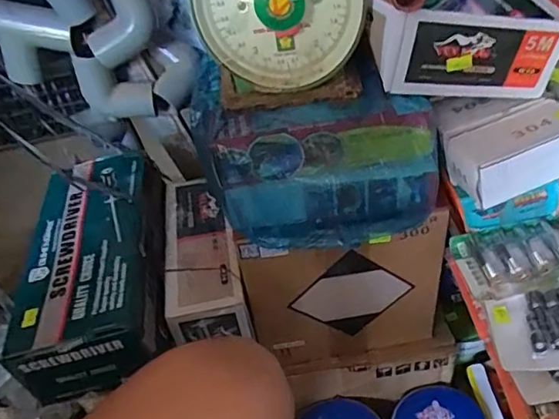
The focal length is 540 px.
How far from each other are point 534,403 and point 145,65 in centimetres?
57.9

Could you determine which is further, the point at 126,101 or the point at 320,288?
the point at 126,101

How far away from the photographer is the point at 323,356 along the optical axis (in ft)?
2.077

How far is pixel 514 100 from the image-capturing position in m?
0.494

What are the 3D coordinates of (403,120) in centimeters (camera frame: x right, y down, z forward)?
(11.0, -7.7, 47.0)

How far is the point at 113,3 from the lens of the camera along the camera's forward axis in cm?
64.7

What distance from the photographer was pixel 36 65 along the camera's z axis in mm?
689

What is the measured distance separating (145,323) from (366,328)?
24.8 centimetres

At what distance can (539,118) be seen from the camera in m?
0.474

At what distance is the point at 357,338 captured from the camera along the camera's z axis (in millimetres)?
624

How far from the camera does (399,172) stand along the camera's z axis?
1.566 feet

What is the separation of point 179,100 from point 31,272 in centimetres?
26.9

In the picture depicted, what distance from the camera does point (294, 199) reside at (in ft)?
1.613

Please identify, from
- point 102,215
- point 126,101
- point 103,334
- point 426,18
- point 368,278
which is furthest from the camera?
point 126,101

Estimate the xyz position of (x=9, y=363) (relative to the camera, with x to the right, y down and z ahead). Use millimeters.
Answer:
(-231, 136, 496)

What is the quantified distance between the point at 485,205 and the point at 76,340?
14.85 inches

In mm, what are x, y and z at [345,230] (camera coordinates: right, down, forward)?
(64, 21, 506)

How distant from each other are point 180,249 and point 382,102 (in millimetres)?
266

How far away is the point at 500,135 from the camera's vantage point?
0.473 metres

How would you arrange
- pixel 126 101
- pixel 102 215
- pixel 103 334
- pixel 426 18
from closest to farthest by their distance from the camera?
1. pixel 426 18
2. pixel 103 334
3. pixel 102 215
4. pixel 126 101

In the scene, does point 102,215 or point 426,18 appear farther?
point 102,215

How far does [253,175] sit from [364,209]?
10.6 centimetres
